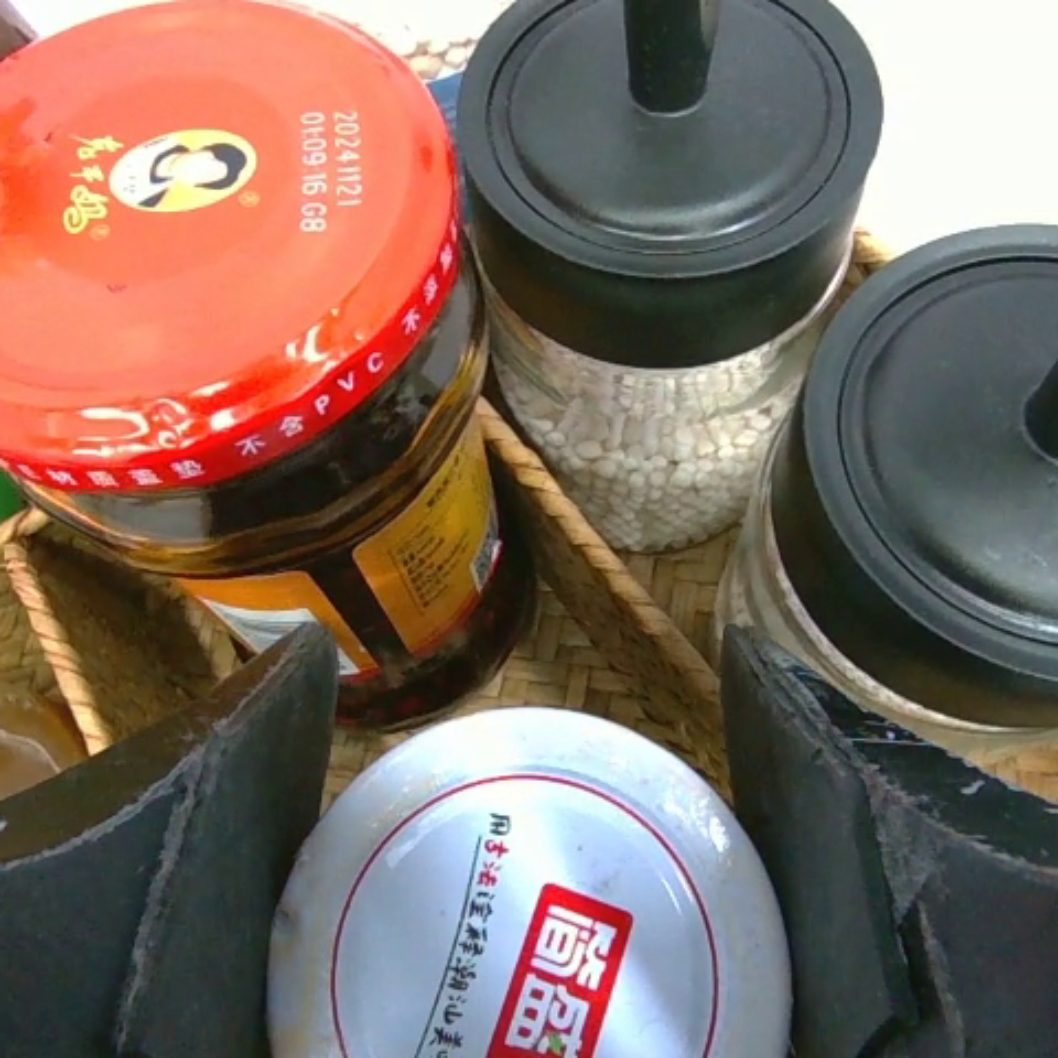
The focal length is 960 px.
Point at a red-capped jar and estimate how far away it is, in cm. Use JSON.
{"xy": [170, 298], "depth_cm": 9.6}
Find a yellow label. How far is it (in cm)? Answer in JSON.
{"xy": [430, 556], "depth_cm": 14.2}
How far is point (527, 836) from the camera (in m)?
0.106
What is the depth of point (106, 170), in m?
0.103
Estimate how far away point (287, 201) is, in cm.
10.0
